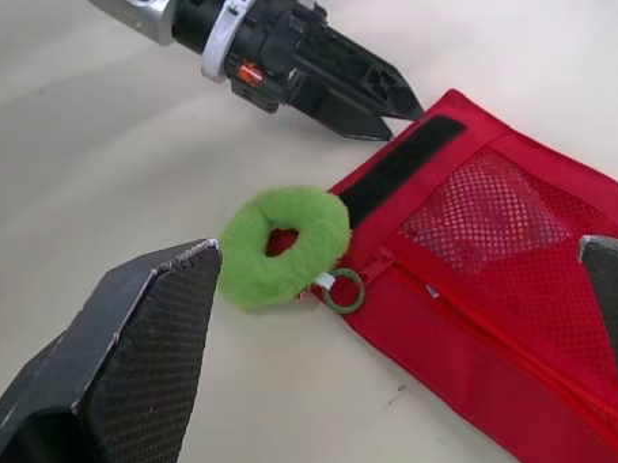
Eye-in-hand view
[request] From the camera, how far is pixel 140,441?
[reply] 7 cm
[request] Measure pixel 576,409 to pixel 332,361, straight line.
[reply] 12 cm
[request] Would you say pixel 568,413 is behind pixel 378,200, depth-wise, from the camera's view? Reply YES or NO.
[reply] NO
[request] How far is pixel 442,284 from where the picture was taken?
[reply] 28 cm
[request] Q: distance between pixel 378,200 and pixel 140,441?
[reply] 25 cm
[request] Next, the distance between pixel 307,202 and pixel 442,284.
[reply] 8 cm
